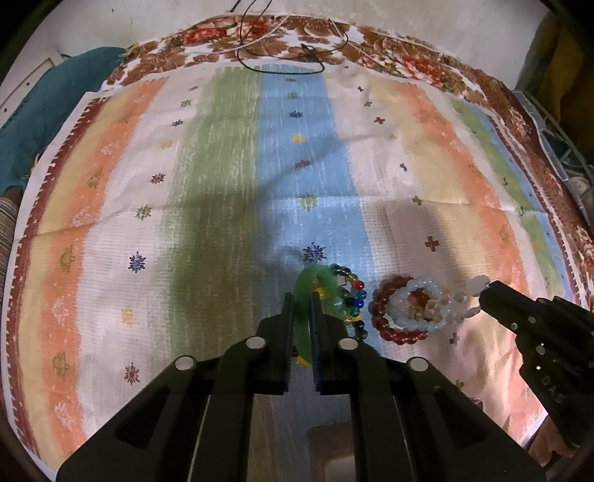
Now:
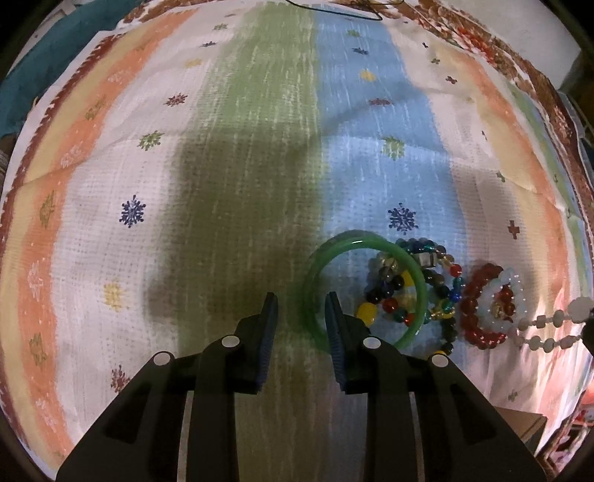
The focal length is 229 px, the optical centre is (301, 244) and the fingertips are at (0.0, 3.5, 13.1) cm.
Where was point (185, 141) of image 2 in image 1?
[167, 214]
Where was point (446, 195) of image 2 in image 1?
[354, 229]
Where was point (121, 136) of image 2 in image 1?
[121, 208]
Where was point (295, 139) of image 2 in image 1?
[238, 205]
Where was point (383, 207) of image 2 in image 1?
[299, 247]
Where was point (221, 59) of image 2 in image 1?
[186, 140]
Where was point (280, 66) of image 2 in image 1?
[229, 143]
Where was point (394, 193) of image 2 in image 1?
[308, 235]
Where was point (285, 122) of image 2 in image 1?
[232, 194]
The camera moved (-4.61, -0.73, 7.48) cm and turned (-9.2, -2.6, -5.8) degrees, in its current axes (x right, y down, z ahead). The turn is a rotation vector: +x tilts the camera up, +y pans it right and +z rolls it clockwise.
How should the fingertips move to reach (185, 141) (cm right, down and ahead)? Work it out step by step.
Same point in image 1: (167, 214)
Lens distortion: too large to triangulate
Depth by eye ≈ 14.1 cm
Right of the camera ≈ -8.5 cm
Down from the camera ≈ -7.6 cm
From the fingertips = (right, down, depth) - fingertips = (-8.5, -7.6, 14.1) - (0.0, 3.5, 13.1) = (-8.5, -11.1, 1.0) cm
Is that point where the fingertips would close? no
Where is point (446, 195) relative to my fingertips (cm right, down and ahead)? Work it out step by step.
Same point in image 1: (354, 229)
Lens distortion: too large to triangulate
Depth by eye ≈ 15.2 cm
Right of the camera ≈ 11.5 cm
Down from the camera ≈ -3.9 cm
From the fingertips = (right, down, depth) - fingertips = (11.5, -3.9, 15.2) - (0.0, 3.5, 13.1) = (11.5, -7.4, 2.1) cm
Is that point where the fingertips would close? no
